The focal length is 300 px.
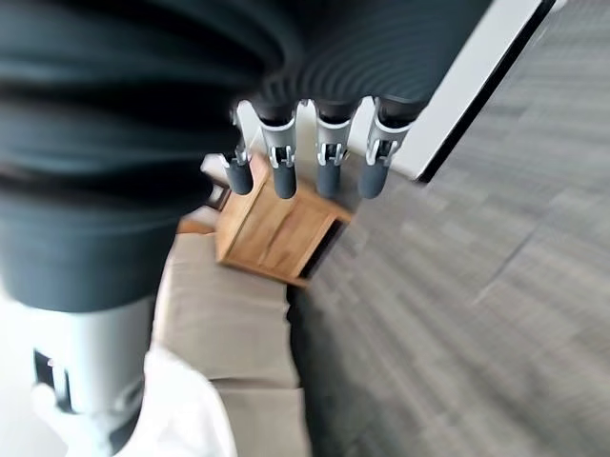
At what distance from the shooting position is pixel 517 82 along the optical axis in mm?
803

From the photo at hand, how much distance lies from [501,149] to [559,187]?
18.4 cm

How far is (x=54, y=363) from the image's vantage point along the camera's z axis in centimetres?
8.9

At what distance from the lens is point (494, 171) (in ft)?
2.525

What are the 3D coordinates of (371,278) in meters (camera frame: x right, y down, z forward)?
(0.264, 0.115, 0.982)

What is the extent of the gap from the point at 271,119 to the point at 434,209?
2.808 feet

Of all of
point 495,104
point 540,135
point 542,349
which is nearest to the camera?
point 542,349

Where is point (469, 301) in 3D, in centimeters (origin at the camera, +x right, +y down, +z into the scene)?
(42.0, 13.6, 70.9)

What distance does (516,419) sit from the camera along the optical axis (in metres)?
0.562

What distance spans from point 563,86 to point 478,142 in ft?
0.668

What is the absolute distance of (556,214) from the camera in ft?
2.056

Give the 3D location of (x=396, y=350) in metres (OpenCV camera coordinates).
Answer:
(0.288, 0.291, 0.814)

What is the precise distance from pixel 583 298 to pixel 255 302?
74.0cm

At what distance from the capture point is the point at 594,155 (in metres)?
0.605

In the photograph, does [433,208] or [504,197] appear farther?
[433,208]

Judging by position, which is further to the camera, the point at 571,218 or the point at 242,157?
the point at 571,218

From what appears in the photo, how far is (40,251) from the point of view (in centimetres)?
6.5

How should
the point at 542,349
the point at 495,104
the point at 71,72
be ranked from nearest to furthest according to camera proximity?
the point at 71,72, the point at 542,349, the point at 495,104

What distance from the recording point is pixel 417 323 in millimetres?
794

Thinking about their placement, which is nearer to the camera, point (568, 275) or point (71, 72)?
point (71, 72)

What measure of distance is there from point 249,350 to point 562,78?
3.279 feet

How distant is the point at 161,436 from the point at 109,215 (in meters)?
0.555

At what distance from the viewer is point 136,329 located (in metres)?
0.092
